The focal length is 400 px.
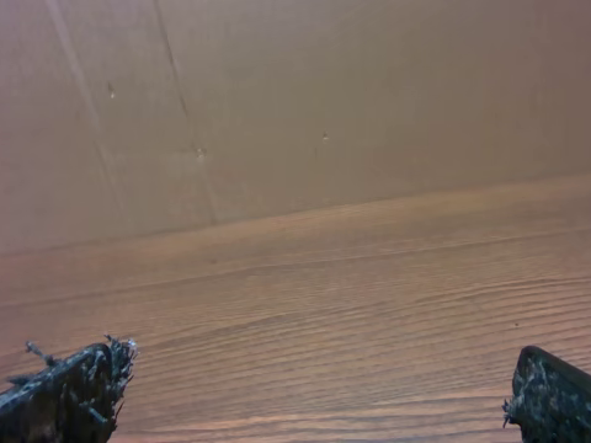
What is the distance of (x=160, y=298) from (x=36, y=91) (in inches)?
14.21

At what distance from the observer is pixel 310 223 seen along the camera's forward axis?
602 mm

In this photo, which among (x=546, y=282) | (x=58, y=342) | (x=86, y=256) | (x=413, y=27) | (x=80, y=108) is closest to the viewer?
(x=546, y=282)

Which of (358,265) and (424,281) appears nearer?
(424,281)

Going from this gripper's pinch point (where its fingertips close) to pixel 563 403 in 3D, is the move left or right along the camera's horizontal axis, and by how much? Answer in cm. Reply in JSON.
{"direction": "right", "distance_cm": 4.6}

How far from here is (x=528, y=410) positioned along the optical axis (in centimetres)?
8.6

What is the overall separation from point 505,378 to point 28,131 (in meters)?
0.688

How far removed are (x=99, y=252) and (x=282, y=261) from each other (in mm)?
318

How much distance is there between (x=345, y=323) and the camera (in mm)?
385

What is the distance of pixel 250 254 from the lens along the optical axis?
1.795 ft

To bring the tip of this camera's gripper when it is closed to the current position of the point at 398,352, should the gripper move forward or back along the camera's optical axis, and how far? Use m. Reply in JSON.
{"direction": "forward", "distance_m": 0.242}

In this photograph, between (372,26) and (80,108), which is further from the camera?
(80,108)

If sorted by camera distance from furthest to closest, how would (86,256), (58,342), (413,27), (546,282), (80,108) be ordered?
1. (86,256)
2. (80,108)
3. (413,27)
4. (58,342)
5. (546,282)

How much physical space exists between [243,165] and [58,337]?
325 mm

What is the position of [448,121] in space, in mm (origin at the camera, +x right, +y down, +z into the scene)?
(228, -149, 576)

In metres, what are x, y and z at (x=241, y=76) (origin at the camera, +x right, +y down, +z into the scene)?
(-0.074, -0.203, 0.565)

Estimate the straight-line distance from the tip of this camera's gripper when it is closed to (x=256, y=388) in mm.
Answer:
263

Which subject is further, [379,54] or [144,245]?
[144,245]

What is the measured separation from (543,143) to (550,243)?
0.220 metres

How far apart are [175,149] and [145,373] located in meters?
0.347

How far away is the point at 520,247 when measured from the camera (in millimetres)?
442

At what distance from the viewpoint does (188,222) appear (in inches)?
26.12

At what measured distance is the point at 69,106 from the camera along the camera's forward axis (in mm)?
595

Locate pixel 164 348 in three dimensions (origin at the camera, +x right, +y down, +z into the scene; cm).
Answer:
(-12.9, 12.6, 40.4)

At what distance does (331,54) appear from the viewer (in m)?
0.548

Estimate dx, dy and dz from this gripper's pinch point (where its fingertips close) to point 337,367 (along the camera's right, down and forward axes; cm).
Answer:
(3.0, 8.9, 24.2)

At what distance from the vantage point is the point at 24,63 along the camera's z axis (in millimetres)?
574
